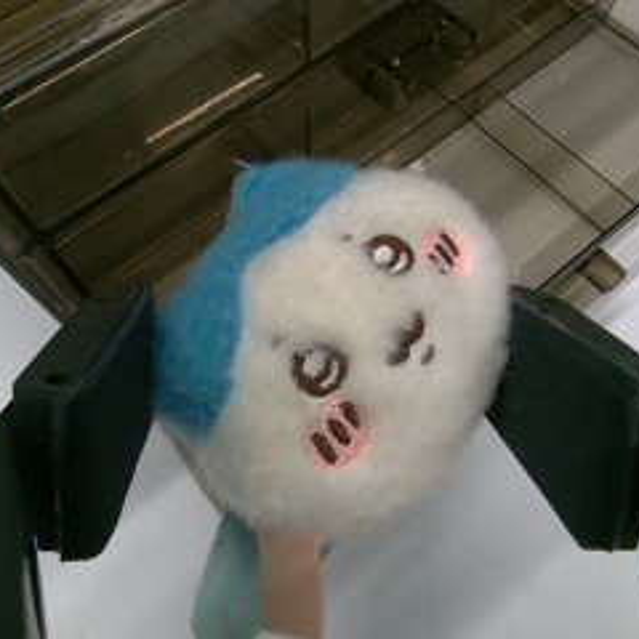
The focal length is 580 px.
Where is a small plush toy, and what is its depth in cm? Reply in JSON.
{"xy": [334, 318], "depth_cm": 7.4}
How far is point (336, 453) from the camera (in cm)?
7.4
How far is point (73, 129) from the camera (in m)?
0.104
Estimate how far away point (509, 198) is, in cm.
19.8
